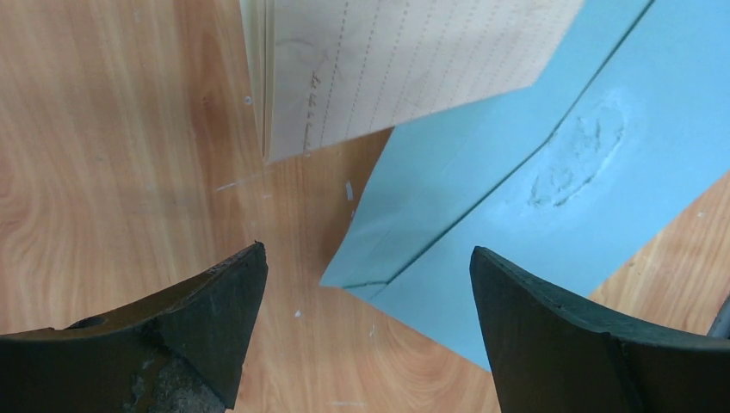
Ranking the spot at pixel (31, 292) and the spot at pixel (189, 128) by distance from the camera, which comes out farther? the spot at pixel (31, 292)
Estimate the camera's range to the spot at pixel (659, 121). 6.3 inches
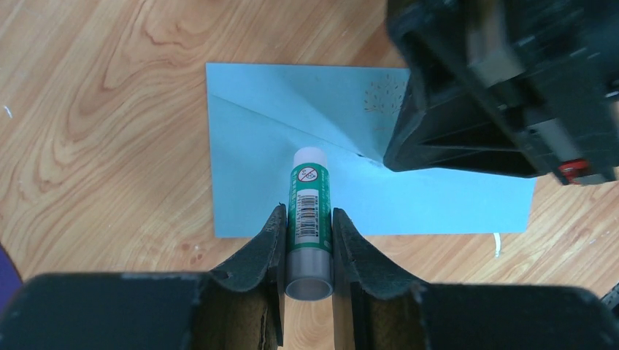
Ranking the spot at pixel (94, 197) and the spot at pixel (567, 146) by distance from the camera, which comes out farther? the spot at pixel (94, 197)
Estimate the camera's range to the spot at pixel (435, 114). 5.1 inches
